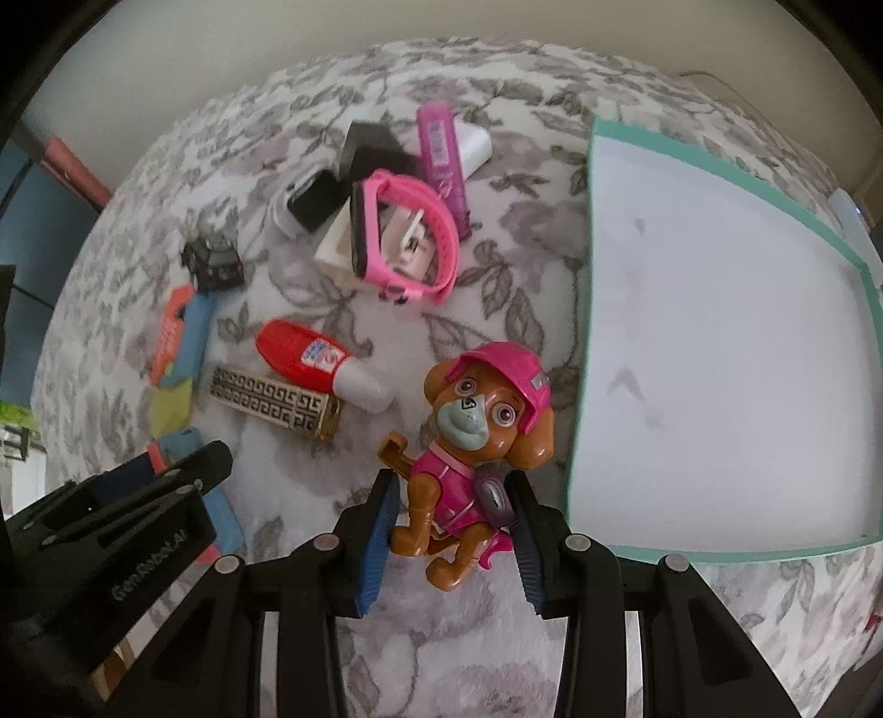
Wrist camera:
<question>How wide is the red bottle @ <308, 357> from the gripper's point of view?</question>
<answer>24 millimetres</answer>
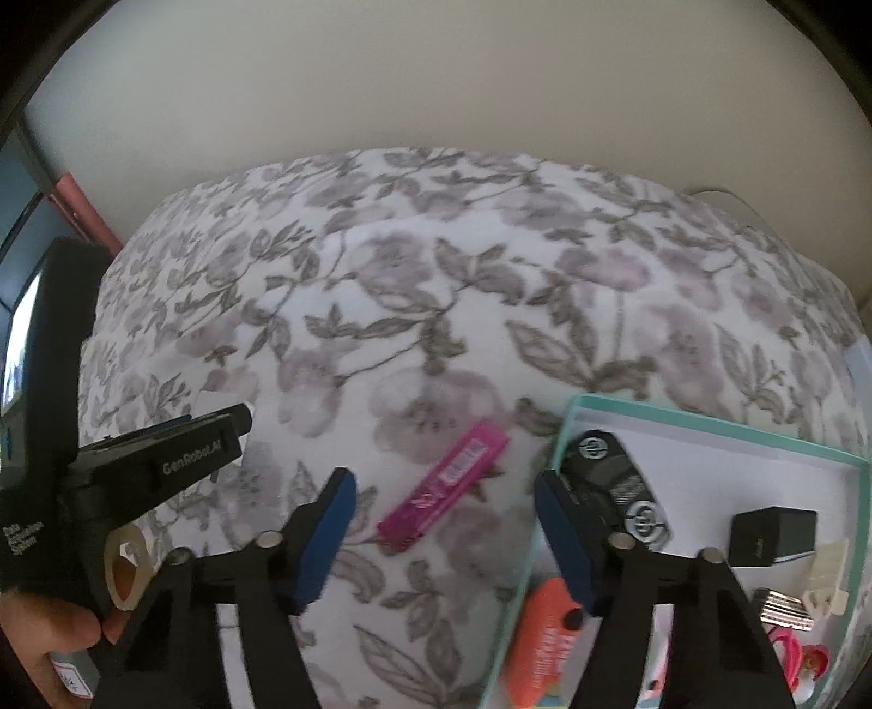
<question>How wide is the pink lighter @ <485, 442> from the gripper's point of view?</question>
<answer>20 millimetres</answer>
